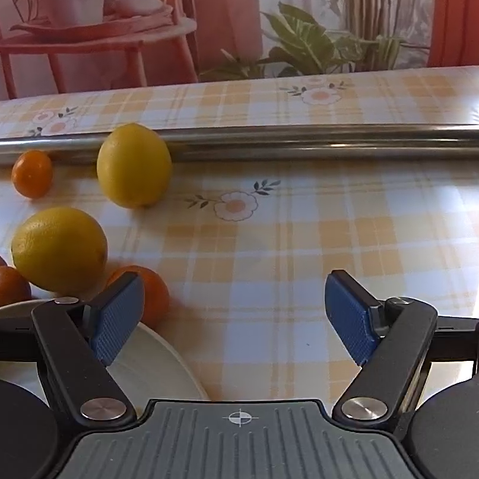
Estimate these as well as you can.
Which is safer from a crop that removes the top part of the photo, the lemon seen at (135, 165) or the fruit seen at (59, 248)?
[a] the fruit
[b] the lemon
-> a
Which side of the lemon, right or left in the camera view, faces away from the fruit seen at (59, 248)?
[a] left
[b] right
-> b
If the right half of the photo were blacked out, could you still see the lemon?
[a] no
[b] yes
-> b
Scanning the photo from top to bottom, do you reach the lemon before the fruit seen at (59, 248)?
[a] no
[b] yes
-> b
